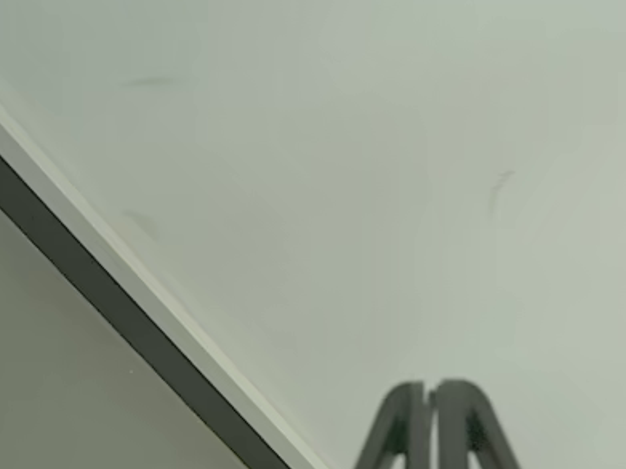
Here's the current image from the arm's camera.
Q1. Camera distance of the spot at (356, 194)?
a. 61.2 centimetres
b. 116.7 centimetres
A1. a.

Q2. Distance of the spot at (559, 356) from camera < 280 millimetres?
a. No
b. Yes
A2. a.

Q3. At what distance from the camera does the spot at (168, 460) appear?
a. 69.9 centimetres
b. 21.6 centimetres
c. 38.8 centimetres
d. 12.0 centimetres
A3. a.

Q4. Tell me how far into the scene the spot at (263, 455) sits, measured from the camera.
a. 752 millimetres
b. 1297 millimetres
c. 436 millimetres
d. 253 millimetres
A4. a.

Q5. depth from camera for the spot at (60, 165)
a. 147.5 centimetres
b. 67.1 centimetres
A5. b.

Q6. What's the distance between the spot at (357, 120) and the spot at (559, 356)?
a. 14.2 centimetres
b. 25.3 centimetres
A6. b.

